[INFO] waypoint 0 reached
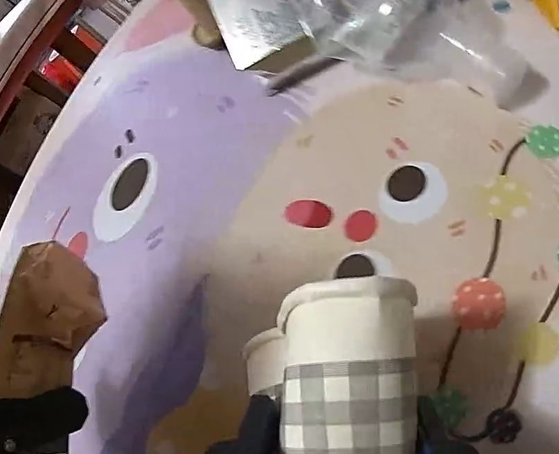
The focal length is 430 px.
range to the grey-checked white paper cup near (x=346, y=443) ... 8.8 cm
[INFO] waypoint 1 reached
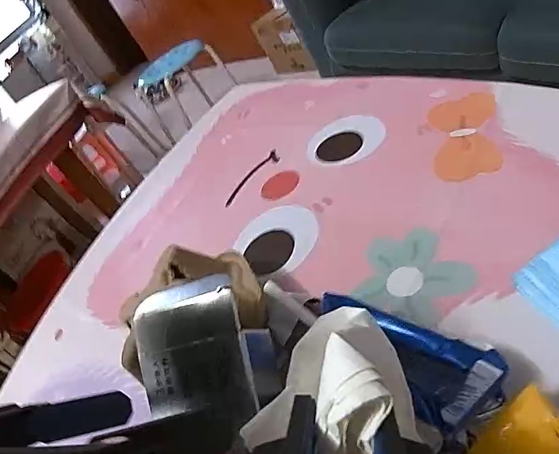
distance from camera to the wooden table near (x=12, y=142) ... 92.6 cm
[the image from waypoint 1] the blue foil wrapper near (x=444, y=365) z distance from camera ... 15.9 cm
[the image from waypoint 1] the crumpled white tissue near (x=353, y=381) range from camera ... 10.7 cm
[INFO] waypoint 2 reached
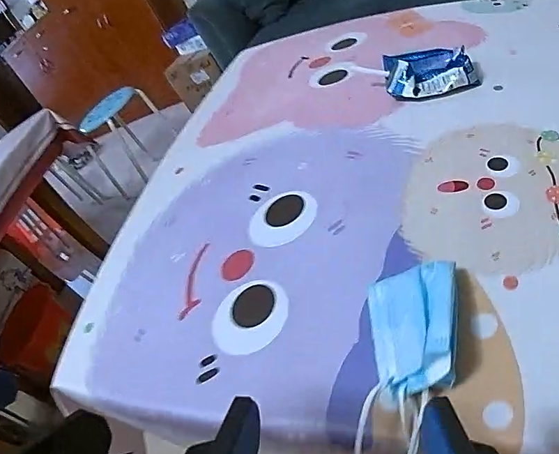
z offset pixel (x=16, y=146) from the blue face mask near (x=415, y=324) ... 81.3 cm
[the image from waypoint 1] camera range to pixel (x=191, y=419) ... 12.5 cm
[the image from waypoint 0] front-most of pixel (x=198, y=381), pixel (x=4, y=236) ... pixel (x=198, y=381)
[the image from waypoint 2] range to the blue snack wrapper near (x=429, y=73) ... 41.4 cm
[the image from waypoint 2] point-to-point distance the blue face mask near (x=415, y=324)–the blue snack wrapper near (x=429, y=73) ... 30.0 cm
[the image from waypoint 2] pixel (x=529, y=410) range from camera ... 18.5 cm
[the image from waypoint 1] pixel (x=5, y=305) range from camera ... 133.4 cm
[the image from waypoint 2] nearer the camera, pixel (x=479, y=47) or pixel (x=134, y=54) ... pixel (x=479, y=47)
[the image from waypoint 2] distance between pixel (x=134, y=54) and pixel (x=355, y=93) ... 237.0 cm
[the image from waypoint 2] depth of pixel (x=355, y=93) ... 48.1 cm
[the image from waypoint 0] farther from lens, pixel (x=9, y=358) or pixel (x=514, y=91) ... pixel (x=514, y=91)
